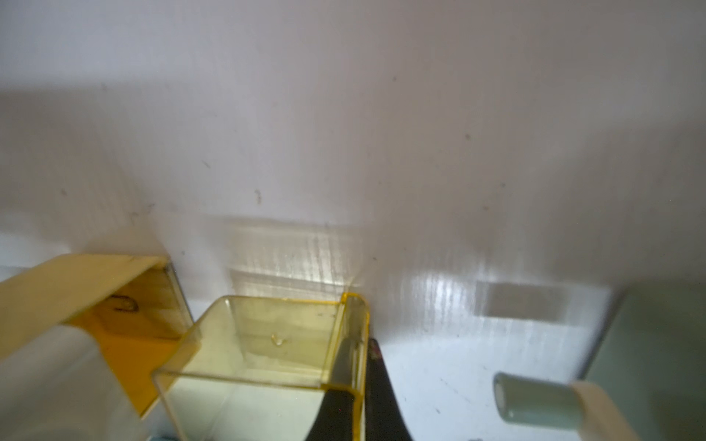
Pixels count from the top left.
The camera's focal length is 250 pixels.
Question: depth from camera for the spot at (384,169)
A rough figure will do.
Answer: 7 centimetres

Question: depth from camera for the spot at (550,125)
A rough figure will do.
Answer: 6 centimetres

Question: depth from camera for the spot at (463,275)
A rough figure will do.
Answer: 8 centimetres

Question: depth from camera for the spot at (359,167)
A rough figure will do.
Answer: 7 centimetres

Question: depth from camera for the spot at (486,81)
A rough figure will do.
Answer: 6 centimetres

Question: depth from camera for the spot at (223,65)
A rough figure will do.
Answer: 7 centimetres

